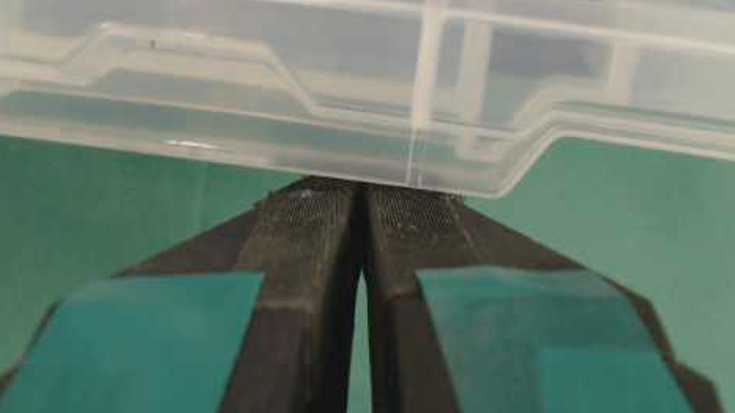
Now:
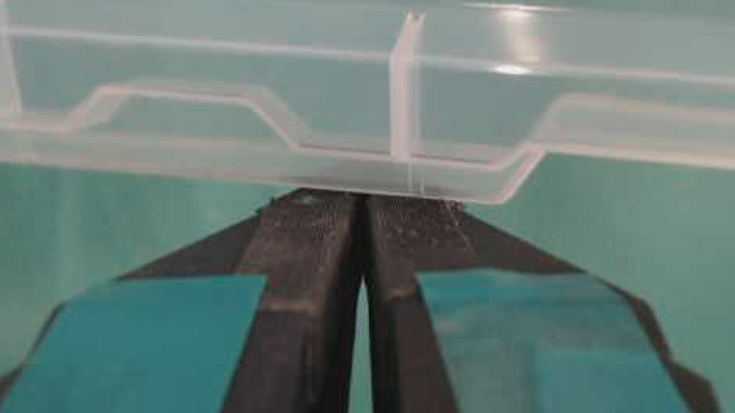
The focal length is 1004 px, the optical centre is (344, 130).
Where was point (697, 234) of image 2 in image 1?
out of view
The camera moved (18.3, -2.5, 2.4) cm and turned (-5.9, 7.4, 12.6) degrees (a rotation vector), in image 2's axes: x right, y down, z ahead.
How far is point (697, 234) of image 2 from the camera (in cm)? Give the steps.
Match in image 1: out of view, so can't triangulate
Depth ~ 32.4 cm
